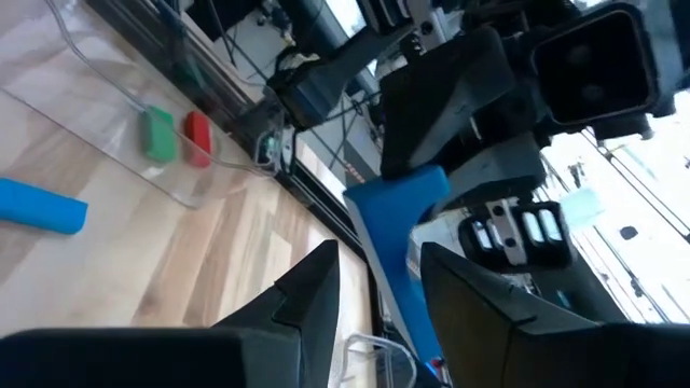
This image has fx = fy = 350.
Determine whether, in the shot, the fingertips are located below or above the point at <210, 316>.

above

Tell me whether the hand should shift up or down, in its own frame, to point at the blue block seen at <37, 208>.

down

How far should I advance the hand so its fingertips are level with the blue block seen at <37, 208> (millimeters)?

135 mm

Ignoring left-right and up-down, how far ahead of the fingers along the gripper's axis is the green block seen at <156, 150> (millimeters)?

248 mm

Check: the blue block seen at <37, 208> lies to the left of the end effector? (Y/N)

Y

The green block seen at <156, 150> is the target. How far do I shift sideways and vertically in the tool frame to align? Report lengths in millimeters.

left: 211 mm, down: 25 mm

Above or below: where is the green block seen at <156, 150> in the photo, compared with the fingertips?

above

